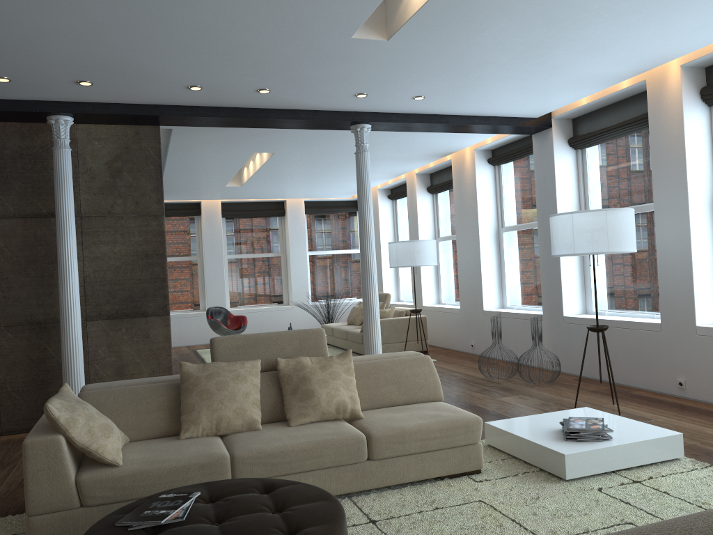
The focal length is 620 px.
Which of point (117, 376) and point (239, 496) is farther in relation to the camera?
point (117, 376)

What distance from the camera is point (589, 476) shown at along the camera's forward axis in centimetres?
371

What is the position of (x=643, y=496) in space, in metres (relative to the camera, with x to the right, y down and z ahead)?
(1.56, 1.24, 3.35)

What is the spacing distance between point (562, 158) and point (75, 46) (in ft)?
17.4

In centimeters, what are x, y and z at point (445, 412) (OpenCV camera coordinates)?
(57, 93, 398)

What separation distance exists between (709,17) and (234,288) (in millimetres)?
10651

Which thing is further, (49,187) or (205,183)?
(205,183)

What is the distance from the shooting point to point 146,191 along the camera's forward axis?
6.15 meters

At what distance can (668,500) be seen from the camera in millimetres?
3263

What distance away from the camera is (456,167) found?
9458mm

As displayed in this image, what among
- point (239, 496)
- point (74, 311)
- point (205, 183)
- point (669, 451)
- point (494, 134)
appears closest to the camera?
point (239, 496)

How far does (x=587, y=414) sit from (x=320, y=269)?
32.7 feet

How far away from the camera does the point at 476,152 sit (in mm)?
8948

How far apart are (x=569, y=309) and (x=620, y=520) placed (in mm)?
4421

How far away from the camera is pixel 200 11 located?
3.85 meters

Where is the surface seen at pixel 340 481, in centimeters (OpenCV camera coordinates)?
(-9, 122, 354)

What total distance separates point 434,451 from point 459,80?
3372 mm

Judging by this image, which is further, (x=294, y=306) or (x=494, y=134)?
(x=294, y=306)

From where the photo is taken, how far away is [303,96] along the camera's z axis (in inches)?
228

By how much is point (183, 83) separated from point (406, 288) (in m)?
7.72

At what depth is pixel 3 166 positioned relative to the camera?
226 inches

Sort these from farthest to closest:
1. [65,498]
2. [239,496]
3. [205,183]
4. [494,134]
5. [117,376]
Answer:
[205,183]
[494,134]
[117,376]
[65,498]
[239,496]

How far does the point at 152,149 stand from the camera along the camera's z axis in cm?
618
